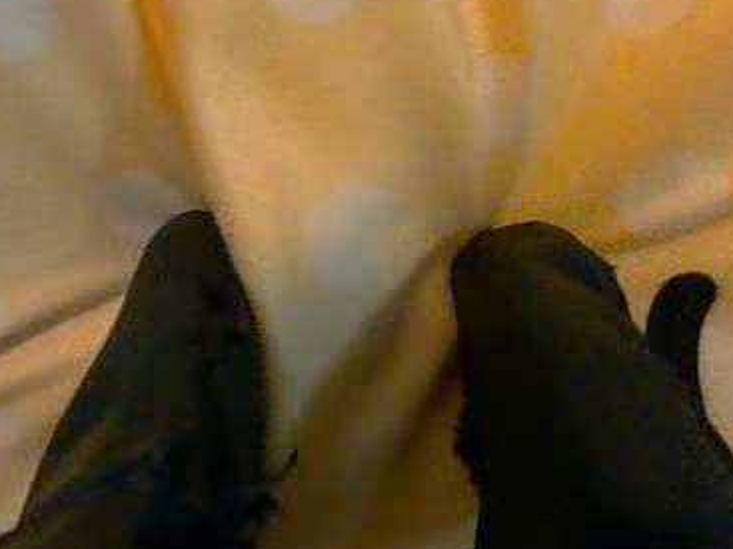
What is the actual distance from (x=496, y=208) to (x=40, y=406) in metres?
0.062

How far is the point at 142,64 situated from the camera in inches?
2.94

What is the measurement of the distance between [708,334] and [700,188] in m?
0.017

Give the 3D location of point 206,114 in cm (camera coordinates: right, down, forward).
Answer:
(-1.4, -1.4, 7.0)

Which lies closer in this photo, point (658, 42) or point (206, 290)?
point (206, 290)

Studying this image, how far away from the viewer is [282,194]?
0.233 ft

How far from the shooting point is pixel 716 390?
0.100m

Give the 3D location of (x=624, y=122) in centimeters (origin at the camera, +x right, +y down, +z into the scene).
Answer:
(2.8, -1.7, 9.1)

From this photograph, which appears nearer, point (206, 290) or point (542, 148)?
point (206, 290)

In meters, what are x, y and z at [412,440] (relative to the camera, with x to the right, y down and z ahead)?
(0.005, 0.018, 0.091)

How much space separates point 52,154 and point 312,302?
0.113ft

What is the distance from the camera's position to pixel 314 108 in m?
0.072

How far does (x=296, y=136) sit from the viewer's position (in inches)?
2.82

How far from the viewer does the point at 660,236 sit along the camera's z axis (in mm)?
99

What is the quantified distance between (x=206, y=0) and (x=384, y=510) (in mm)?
59

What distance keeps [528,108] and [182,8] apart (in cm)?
3.7

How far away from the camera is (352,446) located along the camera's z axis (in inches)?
3.45

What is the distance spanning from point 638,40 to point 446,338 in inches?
1.47

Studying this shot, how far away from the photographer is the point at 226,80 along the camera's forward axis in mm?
70

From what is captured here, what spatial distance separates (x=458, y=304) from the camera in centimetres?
8.1
